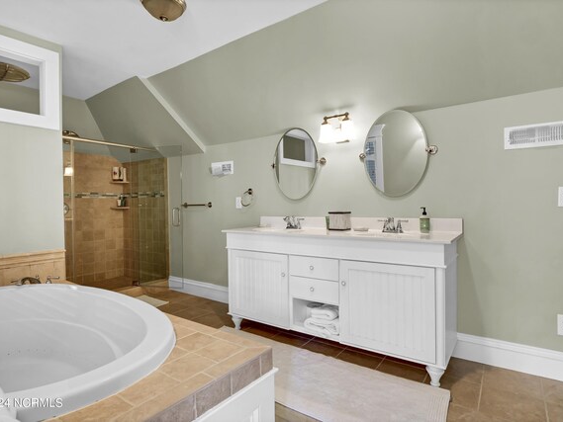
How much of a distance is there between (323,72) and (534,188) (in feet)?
5.36

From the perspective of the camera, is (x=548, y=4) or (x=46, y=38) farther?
(x=46, y=38)

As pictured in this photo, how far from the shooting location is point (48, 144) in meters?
2.54

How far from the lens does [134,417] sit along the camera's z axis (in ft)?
2.71

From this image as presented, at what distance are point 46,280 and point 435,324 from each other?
2727 millimetres

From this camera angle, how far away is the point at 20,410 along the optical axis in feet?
2.68

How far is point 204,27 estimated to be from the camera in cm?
231

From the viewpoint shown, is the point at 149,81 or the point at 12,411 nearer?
the point at 12,411

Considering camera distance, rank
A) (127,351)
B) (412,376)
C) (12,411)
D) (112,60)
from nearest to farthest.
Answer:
(12,411), (127,351), (412,376), (112,60)

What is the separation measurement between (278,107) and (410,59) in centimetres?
118

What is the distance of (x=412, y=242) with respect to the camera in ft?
6.03

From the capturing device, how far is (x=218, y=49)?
2648 millimetres

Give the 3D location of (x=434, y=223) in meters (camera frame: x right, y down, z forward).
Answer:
(1.10, 0.09, 2.24)

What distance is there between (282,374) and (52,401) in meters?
1.40

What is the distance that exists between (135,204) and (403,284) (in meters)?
3.53

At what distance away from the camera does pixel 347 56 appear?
7.36ft

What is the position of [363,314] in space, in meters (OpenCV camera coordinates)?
(0.53, 0.67, 2.04)

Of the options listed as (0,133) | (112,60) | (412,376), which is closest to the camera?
(412,376)

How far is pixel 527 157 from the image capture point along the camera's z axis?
1.93 m

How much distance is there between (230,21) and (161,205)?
2.49m

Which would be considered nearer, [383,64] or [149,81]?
[383,64]

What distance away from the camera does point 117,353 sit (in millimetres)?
1474

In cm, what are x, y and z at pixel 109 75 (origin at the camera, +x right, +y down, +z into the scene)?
(-170, -134, 319)
